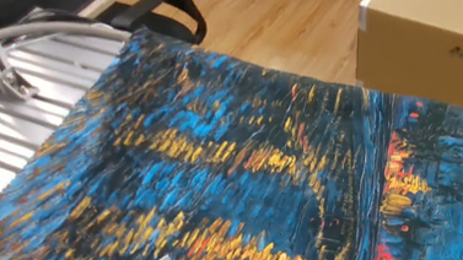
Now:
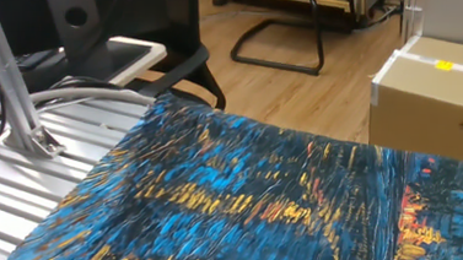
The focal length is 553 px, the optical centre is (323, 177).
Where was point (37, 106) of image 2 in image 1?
[5, 43]
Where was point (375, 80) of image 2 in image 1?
[363, 3]
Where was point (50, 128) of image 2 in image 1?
[21, 67]
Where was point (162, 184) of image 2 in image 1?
[142, 130]
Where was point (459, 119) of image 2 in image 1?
[450, 45]
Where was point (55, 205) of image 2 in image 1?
[32, 154]
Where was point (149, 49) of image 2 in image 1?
out of view
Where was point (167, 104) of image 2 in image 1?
[143, 41]
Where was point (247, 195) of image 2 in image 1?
[230, 142]
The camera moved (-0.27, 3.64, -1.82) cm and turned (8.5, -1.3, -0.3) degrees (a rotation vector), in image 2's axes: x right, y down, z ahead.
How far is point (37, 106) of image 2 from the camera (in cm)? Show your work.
In image 1: (5, 43)
Lens distortion: small
With the camera's turn undone = (5, 43) rotated by (-8.5, 1.3, 0.3) degrees = (29, 127)
Shift in y = 127 - 106 = 21 px
Pixels from centre = 127 - 177 = -50 px
Depth = (focal length * move down - pixels from centre * move ahead) / shift = (553 * 3.64 - (-50) * (-1.82)) / 21 = (2012.92 - 91) / 21 = 1921.92 / 21 = 91.5 cm
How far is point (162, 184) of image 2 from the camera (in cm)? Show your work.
In image 1: (142, 130)
Lens distortion: small
With the camera's turn undone = (142, 130) rotated by (-8.5, 1.3, 0.3) degrees = (156, 211)
Shift in y = 211 - 184 = 27 px
Pixels from centre = 211 - 177 = 34 px
Depth = (focal length * move down - pixels from centre * move ahead) / shift = (553 * 3.64 - 34 * (-1.82)) / 27 = (2012.92 - (-61.88)) / 27 = 2074.8 / 27 = 76.8 cm
